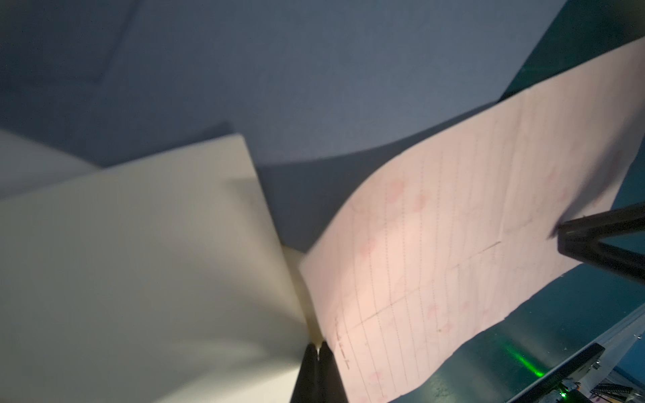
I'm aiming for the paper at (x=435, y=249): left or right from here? Right.
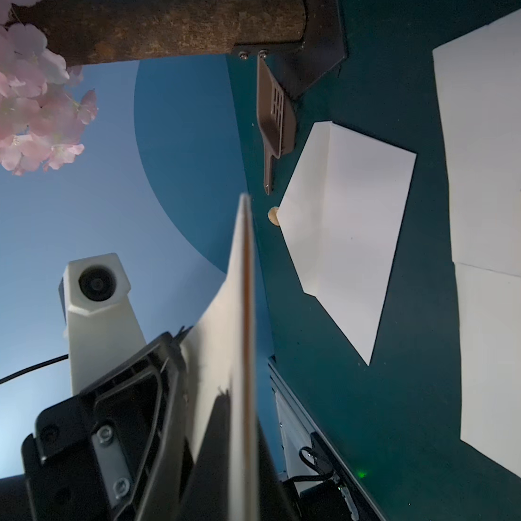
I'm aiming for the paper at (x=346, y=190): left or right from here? Right.
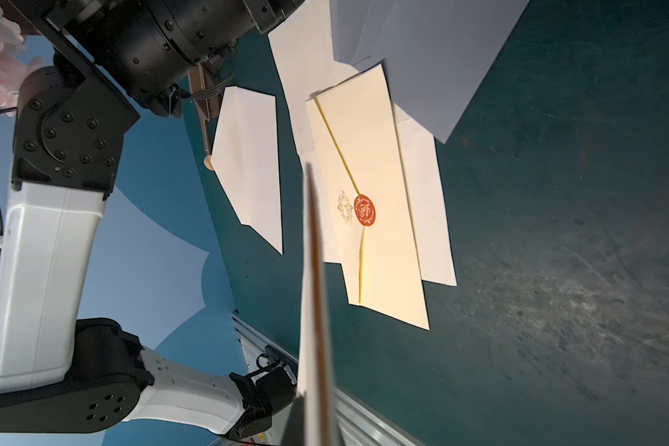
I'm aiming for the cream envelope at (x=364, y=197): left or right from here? Right.
